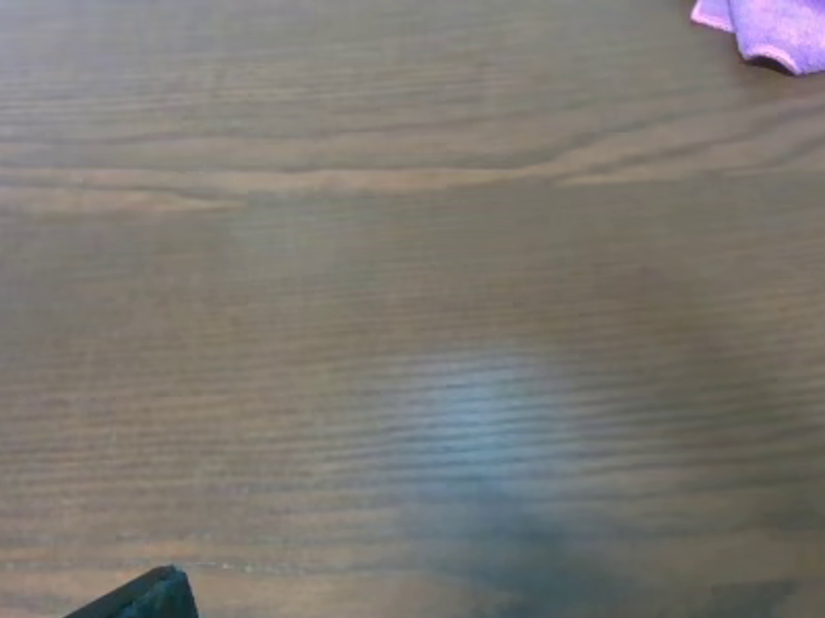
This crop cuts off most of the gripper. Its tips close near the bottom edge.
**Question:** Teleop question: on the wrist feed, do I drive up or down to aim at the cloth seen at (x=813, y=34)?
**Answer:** Move the hand up.

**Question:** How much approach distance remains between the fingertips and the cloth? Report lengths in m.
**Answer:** Roughly 0.305m.

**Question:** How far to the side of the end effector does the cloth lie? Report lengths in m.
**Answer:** It's 0.153m right.

